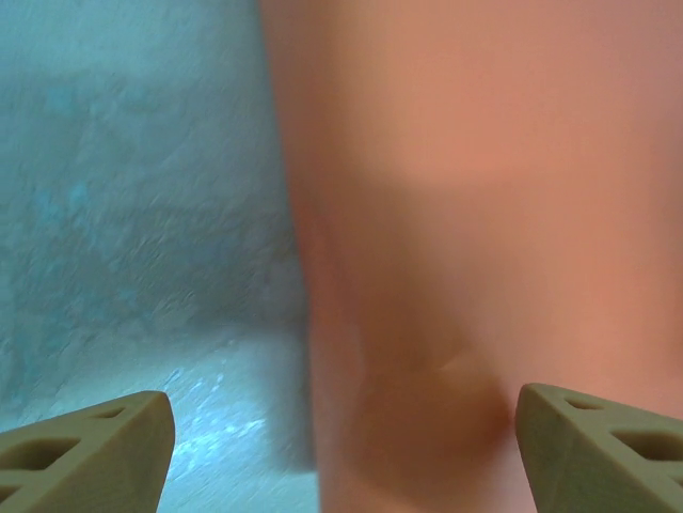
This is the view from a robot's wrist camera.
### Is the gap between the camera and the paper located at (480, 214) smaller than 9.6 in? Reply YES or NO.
YES

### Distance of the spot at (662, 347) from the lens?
4.8 in

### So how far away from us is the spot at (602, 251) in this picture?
4.6 in

